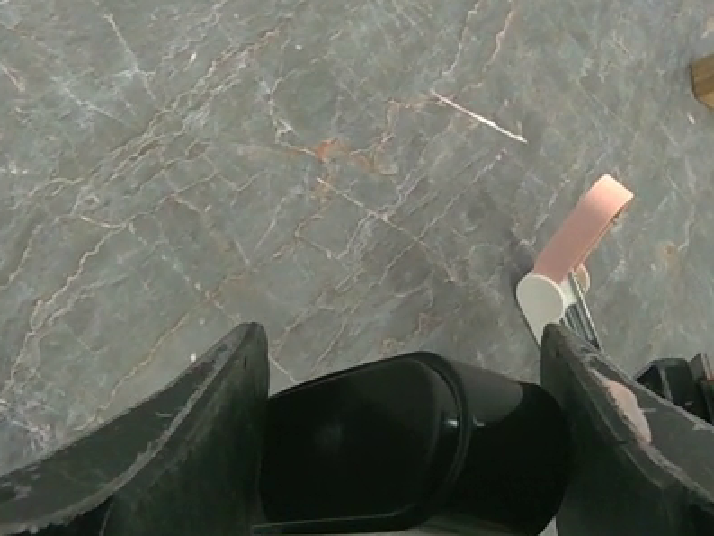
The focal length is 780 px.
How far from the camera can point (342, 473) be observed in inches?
4.90

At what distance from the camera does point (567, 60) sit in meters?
0.449

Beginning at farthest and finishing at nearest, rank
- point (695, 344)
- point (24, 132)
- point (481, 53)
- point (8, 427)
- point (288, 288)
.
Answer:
1. point (695, 344)
2. point (481, 53)
3. point (288, 288)
4. point (24, 132)
5. point (8, 427)

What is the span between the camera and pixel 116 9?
276 millimetres

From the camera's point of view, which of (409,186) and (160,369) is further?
(409,186)

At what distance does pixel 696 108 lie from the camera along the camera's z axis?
0.545 m

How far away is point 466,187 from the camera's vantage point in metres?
0.369

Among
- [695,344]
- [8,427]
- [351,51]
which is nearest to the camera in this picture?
[8,427]

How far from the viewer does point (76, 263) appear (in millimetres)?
249

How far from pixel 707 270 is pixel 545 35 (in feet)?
0.636

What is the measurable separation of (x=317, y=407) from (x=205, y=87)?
19.0 cm

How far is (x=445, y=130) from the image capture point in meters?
0.369

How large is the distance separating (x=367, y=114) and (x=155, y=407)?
0.252m

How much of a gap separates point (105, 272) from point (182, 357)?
0.037m

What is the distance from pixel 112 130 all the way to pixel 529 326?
21.2cm

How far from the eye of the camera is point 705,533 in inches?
2.57

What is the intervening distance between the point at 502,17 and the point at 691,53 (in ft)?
0.731

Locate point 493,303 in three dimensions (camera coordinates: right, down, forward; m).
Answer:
(0.065, 0.016, 0.363)

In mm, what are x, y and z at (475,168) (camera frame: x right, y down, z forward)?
(58, -49, 376)

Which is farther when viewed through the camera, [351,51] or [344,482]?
[351,51]

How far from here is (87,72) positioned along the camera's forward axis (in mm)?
265

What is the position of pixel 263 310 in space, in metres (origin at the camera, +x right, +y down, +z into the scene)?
(-0.033, 0.015, 0.286)

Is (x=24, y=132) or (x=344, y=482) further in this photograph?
(x=24, y=132)
